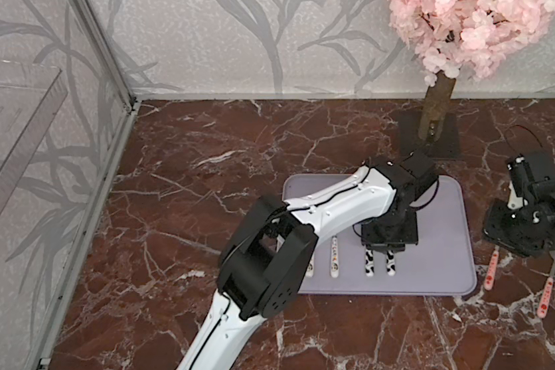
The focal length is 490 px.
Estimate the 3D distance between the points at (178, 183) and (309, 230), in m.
0.582
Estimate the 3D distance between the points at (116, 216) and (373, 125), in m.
0.603
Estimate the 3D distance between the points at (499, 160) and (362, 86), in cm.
38.4
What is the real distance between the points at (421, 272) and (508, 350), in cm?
19.6
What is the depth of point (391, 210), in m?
0.735
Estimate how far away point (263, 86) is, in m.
1.256
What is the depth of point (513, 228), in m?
0.756
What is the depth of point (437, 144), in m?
1.134
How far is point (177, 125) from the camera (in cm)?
118.6
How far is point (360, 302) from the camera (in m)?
0.900
